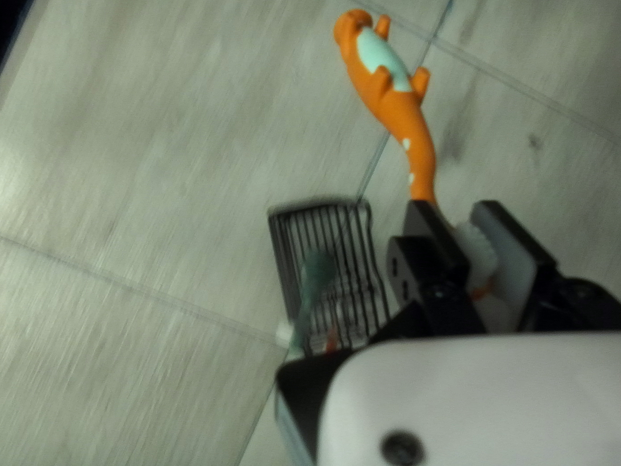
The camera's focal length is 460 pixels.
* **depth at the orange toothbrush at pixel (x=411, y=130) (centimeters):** 17.3
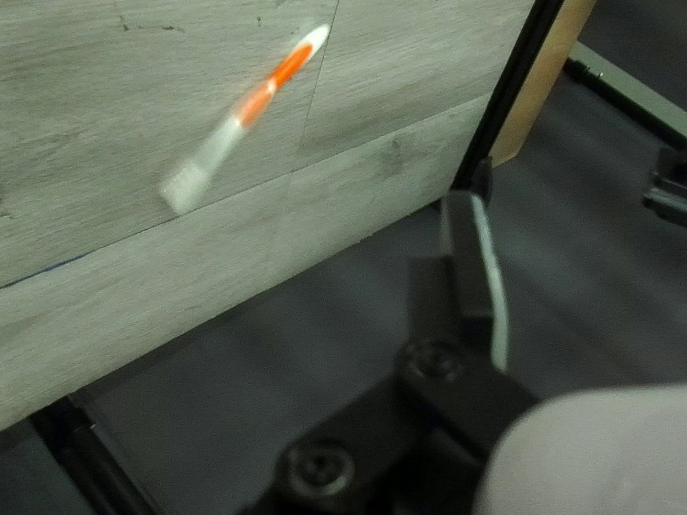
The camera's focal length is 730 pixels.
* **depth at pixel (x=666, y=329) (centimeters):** 85.2
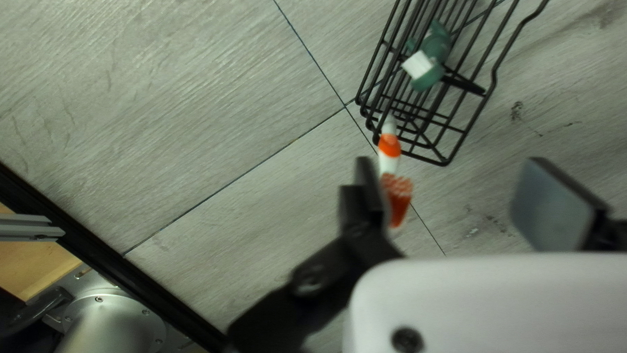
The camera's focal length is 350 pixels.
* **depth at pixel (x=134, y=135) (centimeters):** 33.6
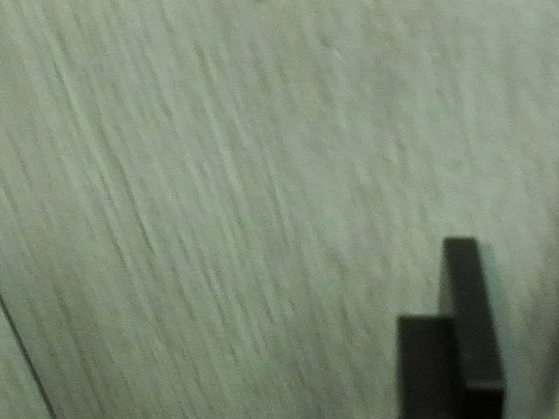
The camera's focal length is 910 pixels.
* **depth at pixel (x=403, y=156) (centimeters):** 20.3
